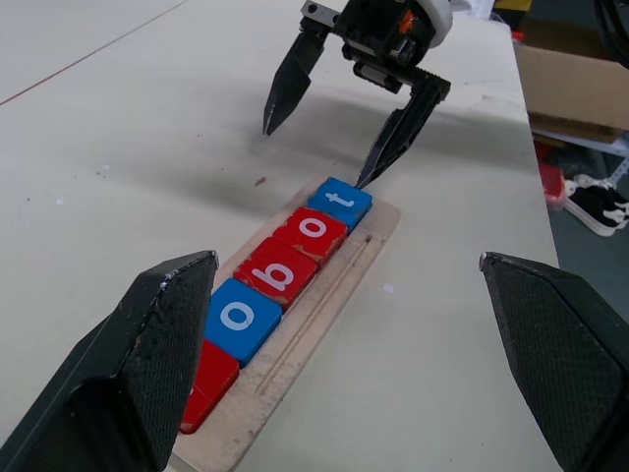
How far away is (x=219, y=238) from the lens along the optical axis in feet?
0.698

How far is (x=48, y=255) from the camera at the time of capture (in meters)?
0.190

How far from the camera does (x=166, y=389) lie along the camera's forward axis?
7.0 cm

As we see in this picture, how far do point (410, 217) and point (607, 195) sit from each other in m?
1.248

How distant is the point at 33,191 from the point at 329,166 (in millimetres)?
179

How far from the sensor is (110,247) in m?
0.199

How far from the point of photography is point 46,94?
0.285m

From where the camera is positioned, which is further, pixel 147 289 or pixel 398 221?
pixel 398 221

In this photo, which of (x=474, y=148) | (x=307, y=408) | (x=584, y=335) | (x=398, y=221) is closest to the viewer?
(x=584, y=335)

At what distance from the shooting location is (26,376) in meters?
0.151

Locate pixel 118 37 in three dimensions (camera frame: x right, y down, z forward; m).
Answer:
(-0.189, -0.193, 0.364)

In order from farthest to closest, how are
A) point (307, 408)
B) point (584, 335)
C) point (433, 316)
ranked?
1. point (433, 316)
2. point (307, 408)
3. point (584, 335)

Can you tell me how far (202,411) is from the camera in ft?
0.466

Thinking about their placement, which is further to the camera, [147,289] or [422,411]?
[422,411]

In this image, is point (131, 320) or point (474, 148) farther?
point (474, 148)

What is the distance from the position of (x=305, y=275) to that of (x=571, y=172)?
1392 mm

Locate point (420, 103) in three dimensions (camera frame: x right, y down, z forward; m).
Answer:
(0.059, -0.076, 0.215)

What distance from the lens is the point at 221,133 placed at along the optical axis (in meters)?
0.276

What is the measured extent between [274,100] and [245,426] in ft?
0.660

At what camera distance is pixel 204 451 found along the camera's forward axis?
13.8 centimetres

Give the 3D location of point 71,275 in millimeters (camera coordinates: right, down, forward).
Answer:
(-118, 18, 185)

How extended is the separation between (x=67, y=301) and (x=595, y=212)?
136.8 cm

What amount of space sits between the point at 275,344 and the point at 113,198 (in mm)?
133
